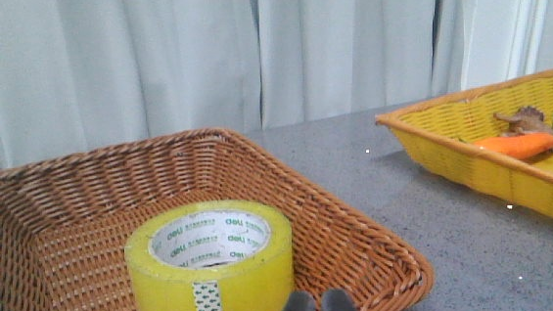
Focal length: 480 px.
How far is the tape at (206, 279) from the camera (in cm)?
30.2
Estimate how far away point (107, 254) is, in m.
0.405
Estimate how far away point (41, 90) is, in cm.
57.1
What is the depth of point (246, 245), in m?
0.366
